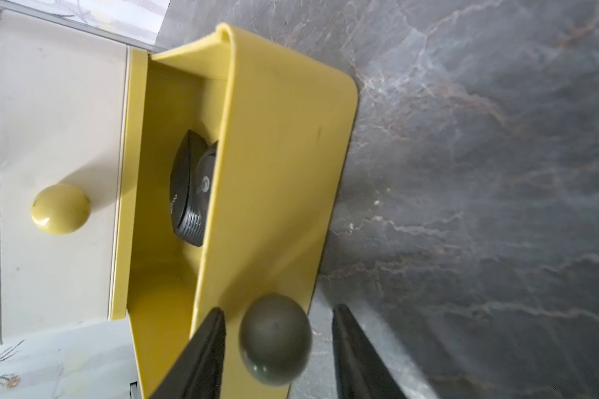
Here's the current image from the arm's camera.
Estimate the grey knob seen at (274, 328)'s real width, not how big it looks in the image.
around 0.025 m
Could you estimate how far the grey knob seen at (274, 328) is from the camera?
around 0.088 m
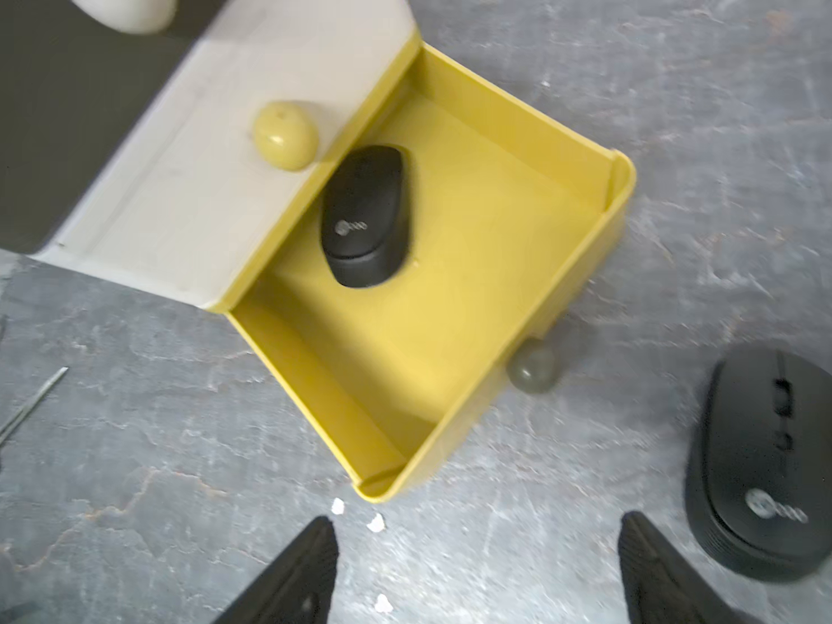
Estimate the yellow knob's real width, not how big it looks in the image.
around 0.027 m
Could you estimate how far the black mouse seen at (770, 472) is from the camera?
around 0.161 m
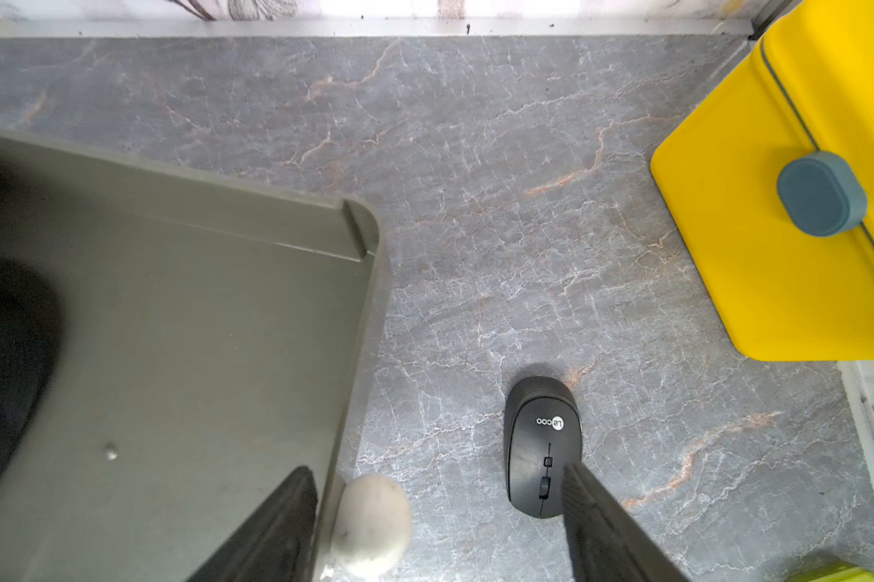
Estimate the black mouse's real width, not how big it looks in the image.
around 0.058 m
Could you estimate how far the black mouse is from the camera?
around 0.258 m
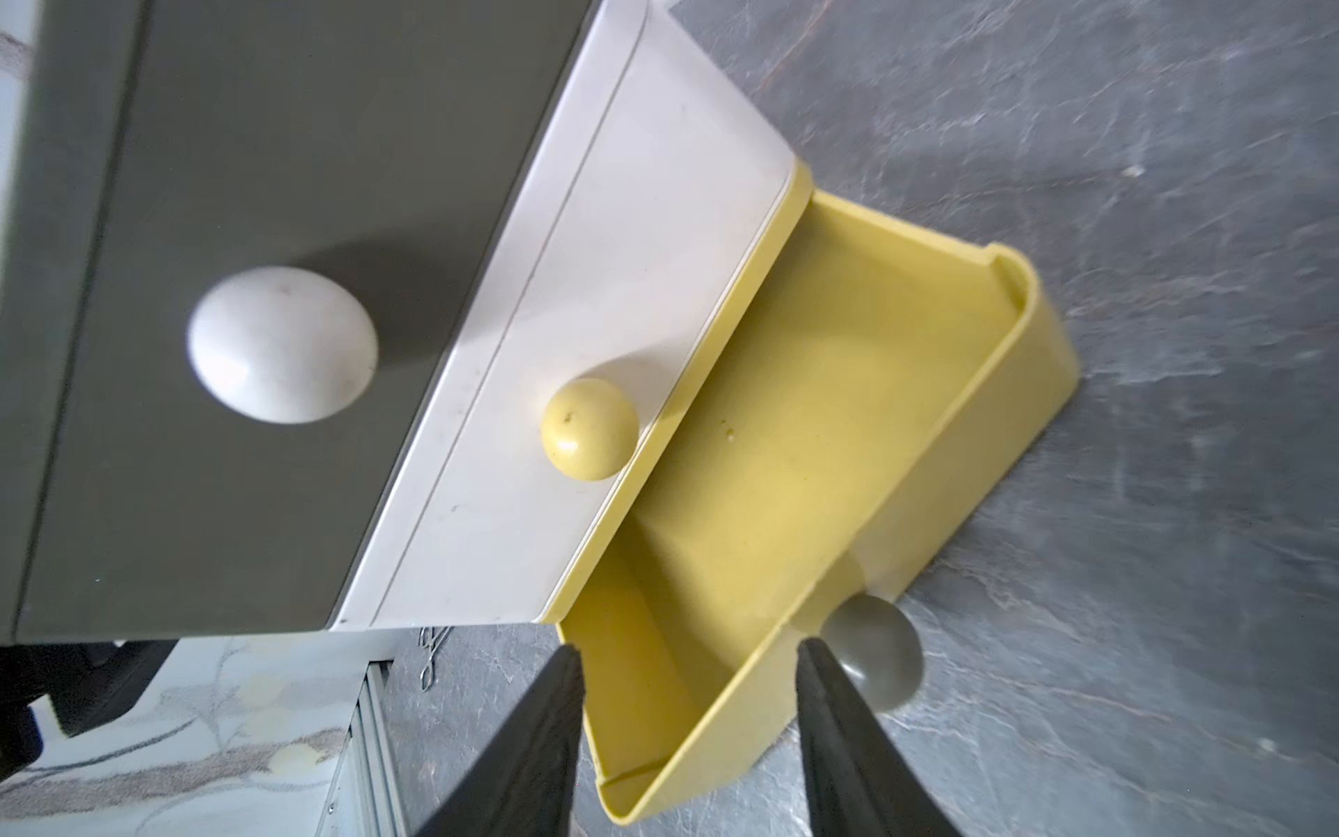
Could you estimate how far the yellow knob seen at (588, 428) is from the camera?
around 0.124 m
